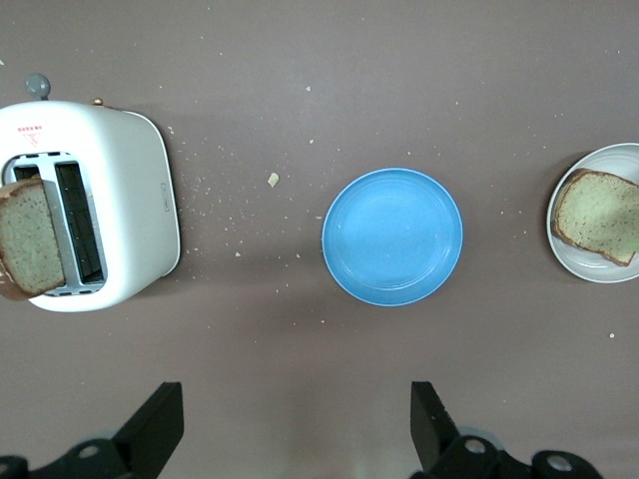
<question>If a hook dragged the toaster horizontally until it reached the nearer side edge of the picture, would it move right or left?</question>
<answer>left</answer>
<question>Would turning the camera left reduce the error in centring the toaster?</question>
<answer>yes</answer>
